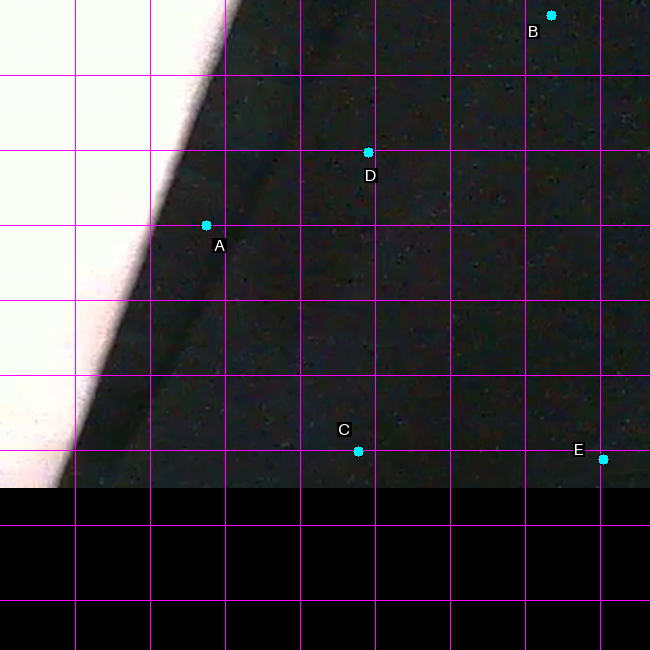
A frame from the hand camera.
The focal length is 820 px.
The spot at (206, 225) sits 12 centimetres from the camera.
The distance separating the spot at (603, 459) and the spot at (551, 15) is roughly 7 centimetres.
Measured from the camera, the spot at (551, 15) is 13 centimetres away.
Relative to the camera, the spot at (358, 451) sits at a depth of 12 centimetres.
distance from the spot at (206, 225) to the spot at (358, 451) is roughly 4 centimetres
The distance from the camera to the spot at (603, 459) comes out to 13 centimetres.
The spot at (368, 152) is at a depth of 12 centimetres.
